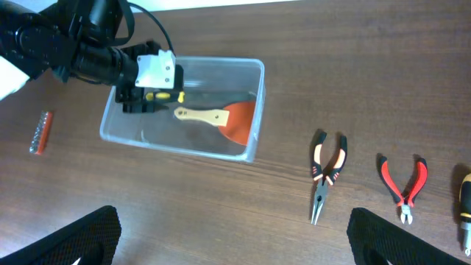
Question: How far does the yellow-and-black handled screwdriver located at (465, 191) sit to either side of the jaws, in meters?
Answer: Something like 0.352 meters to the right.

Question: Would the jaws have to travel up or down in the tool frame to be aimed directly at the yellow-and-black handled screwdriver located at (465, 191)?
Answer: It's down in the gripper's frame.

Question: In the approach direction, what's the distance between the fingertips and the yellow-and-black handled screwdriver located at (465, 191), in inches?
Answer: 8.7 inches or so.

